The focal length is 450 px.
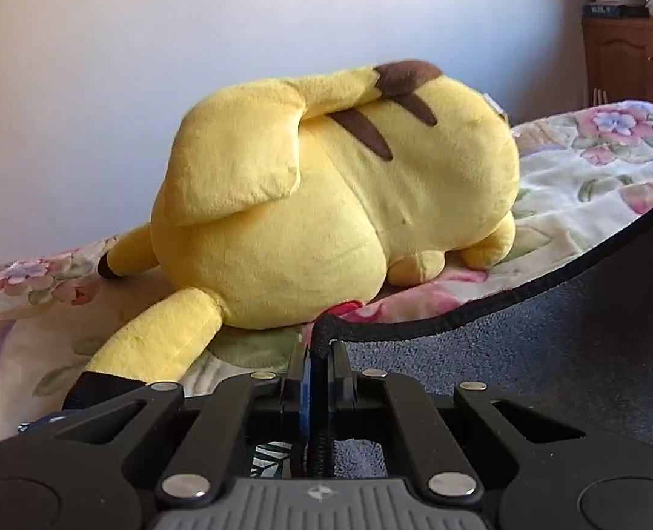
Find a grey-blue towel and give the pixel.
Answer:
(621,344)

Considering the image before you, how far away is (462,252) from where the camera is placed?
48.4cm

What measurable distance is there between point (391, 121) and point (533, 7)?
4.666 ft

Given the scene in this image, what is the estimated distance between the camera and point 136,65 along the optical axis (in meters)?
1.198

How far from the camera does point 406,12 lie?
4.251 ft

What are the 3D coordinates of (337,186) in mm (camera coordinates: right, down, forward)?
(10, -71, 403)

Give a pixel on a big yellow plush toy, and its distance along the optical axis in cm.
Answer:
(337,199), 40.0 cm

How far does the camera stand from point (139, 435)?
7.2cm

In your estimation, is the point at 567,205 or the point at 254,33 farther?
the point at 254,33

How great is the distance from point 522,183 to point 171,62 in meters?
1.096

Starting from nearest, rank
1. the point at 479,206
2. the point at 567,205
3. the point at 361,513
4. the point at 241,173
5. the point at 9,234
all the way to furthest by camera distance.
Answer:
the point at 361,513 → the point at 241,173 → the point at 479,206 → the point at 567,205 → the point at 9,234

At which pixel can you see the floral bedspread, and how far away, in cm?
(609, 175), 59.1 cm

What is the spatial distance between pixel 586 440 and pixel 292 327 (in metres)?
0.354

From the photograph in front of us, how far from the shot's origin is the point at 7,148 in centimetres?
119.4

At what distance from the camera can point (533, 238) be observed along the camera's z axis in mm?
484

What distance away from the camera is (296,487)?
0.201 feet

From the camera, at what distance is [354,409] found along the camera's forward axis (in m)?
0.098

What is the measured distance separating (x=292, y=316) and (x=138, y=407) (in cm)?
31.5

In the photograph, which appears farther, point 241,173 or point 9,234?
point 9,234

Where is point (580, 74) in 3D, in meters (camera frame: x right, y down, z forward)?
(1.032, -0.758, 1.495)
